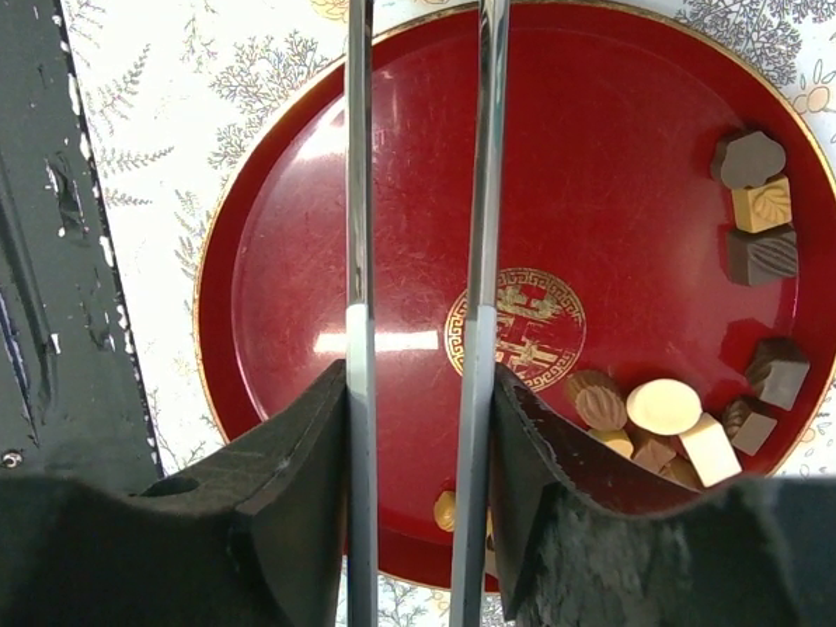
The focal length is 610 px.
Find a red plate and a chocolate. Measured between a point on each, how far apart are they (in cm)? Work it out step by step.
Red plate: pixel (630, 93), depth ≈ 26.1 cm
Chocolate: pixel (762, 254), depth ≈ 27.4 cm
Gap across the image ≈ 9.4 cm
Depth gap = 27.4 - 26.1 = 1.3 cm
Straight-line distance = √(gap across the image² + depth gap²) = √(9.4² + 1.3²) = 9.5 cm
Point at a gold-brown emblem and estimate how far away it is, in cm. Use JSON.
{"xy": [539, 307], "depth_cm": 29.8}
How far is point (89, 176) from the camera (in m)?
0.274
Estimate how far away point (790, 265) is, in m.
0.276
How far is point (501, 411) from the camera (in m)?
0.112
